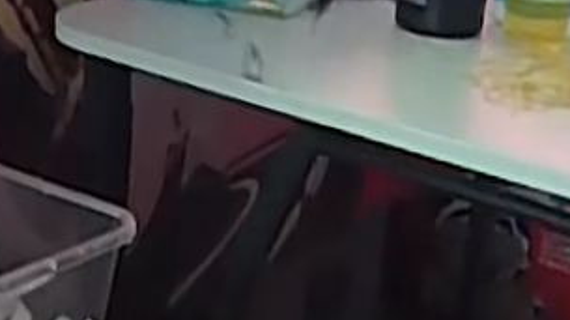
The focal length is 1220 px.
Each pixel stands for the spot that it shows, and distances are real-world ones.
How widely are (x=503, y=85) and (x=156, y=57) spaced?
234 millimetres

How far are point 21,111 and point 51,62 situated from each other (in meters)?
0.07

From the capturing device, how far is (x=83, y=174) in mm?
989

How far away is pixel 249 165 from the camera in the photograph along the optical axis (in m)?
1.48

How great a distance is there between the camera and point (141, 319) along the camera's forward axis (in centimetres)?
91.4

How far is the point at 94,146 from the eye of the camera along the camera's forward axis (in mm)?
956

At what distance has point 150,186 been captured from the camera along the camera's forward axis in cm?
116.5

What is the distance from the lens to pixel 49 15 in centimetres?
89.7

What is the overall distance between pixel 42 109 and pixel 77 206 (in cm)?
32.4

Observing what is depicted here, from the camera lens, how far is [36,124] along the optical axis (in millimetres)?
966

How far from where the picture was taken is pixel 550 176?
0.68 metres

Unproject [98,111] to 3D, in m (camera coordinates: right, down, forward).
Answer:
(-0.142, -0.037, 0.920)

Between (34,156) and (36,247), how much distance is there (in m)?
0.33

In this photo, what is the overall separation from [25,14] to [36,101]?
3.27 inches

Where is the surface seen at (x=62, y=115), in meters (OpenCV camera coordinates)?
(-0.174, -0.035, 0.949)

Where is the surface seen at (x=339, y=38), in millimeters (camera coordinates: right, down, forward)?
(39, -88, 885)

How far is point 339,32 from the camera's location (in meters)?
0.90

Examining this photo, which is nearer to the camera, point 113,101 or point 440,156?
point 440,156

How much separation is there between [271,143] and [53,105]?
508mm
